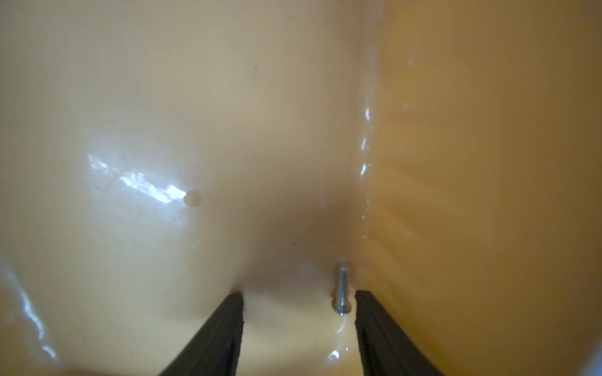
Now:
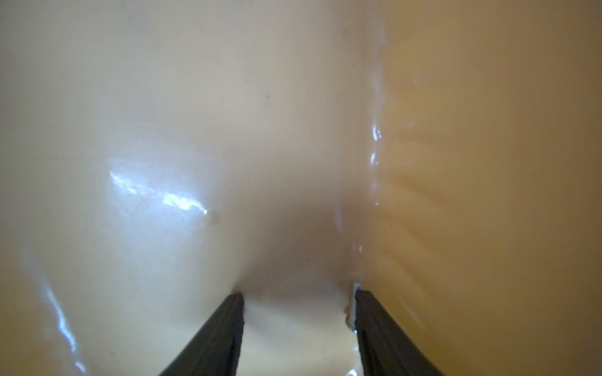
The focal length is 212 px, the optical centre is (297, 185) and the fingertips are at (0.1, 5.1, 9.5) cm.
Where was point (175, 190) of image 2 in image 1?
[151, 166]
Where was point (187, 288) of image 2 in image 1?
[167, 272]
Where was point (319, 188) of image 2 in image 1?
[306, 171]
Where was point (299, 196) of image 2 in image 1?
[287, 180]
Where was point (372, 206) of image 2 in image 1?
[361, 191]
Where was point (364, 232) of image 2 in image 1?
[352, 217]
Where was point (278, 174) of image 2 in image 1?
[265, 155]
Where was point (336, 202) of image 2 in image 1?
[324, 185]
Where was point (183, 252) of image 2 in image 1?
[161, 234]
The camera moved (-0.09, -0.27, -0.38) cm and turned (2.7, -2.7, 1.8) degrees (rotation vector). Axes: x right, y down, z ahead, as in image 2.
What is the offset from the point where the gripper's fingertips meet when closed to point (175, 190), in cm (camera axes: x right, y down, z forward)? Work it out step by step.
Match in image 1: (151, 166)
Lens distortion: small, but non-square pixels can throw off triangulation
Depth by eye ~ 7.8 cm
Right of the camera = (x - centre x) * depth / focal length = (175 - 297) * 7.8 / 212 = -4.5 cm
Down from the camera = (y - centre y) * depth / focal length = (190 - 185) * 7.8 / 212 = 0.2 cm
Offset = (right, down, depth) - fingertips = (-4.5, 0.2, 7.8) - (0.1, 5.1, 9.5) = (-4.6, -4.9, -1.7) cm
Is that point where the fingertips would close? no
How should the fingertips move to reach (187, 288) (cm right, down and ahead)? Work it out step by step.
Match in image 1: (167, 272)
Lens distortion: small
Without the rotation = (167, 272) rotated by (-2.7, 2.7, -1.8) degrees = (181, 285)
Parallax in x = 181 - 187 = -6 px, too small to triangulate
Depth by eye ~ 9.0 cm
Right of the camera ~ -4.7 cm
Down from the camera ~ 4.1 cm
Offset = (right, down, depth) - fingertips = (-4.7, 4.1, 9.0) - (0.1, 5.1, 9.5) = (-4.8, -1.0, -0.5) cm
Is that point where the fingertips would close? maybe
